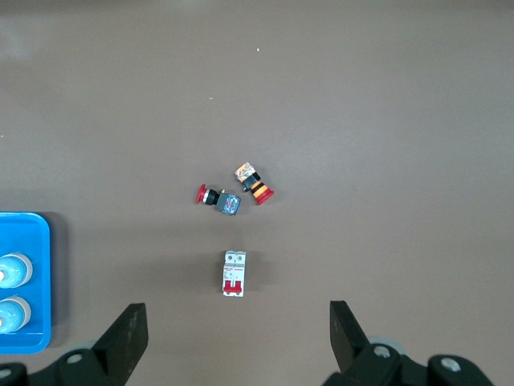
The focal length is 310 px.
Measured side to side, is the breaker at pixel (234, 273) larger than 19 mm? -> Yes
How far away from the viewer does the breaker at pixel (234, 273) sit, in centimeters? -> It's roughly 53.5 cm from the lens.
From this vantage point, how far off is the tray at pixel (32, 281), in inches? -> Somewhere near 23.3 in.
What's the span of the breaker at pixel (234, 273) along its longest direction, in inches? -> Looks like 3.0 in.
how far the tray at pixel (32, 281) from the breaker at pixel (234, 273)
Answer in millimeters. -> Somewhere around 399 mm.
